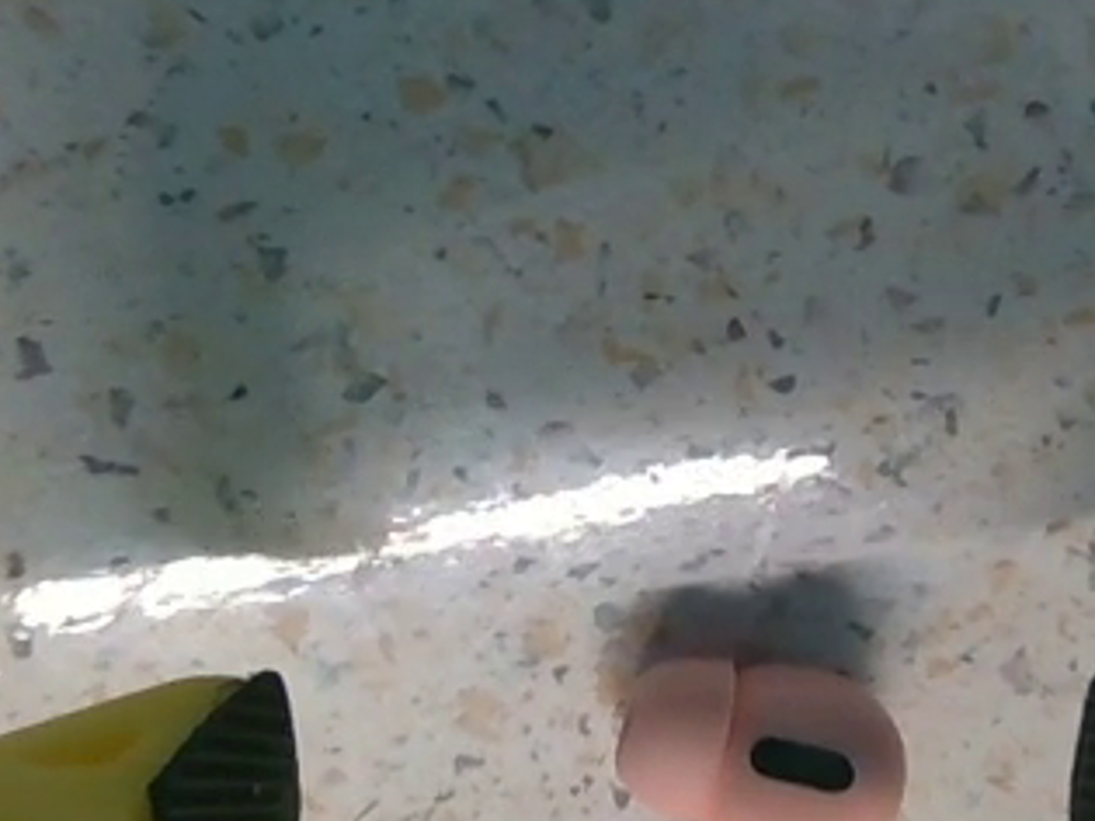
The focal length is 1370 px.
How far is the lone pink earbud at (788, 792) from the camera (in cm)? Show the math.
Physical size: about 1.8 cm
Edges: (688, 820), (906, 761)
Apparent size = sqrt((906 - 688)^2 + (820 - 761)^2) = 226 px
Distance = focal length * physical size / apparent size = 1370 * 1.8 / 226 = 10.9 cm
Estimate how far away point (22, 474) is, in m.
0.103
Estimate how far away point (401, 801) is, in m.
0.115
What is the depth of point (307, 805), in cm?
11.5
